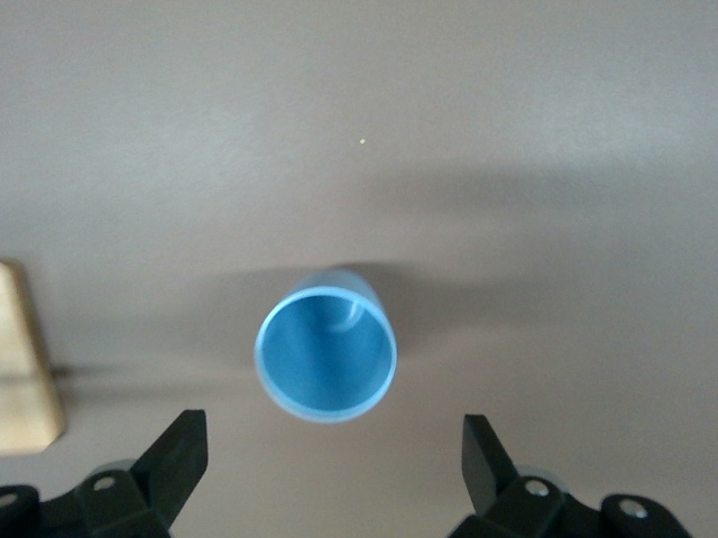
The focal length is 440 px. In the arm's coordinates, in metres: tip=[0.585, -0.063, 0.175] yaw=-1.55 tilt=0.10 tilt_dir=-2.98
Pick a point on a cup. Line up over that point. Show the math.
Cup: pixel (325, 346)
Going straight down, the gripper lands at: (345, 309)
Gap right in the image ≈ -0.014 m
Gap up in the image ≈ -0.023 m
Image right, in the arm's axes = (cos(yaw), sin(yaw)) = (cos(-1.55), sin(-1.55)) = (0.021, -1.000)
Image up, in the arm's axes = (-sin(yaw), cos(yaw)) = (1.000, 0.021)
Move = gap right × image right + gap up × image up = -0.014 × (0.021, -1.000) + (-0.023) × (1.000, 0.021) = (-0.023, 0.014) m
Goal = tip + move = (0.585, -0.063) + (-0.023, 0.014) = (0.562, -0.049) m
Distance to move = √((-0.023)² + 0.014²) = 0.027 m
Lined up already (within 0.02 m)? 0.027 ≥ 0.02, so no
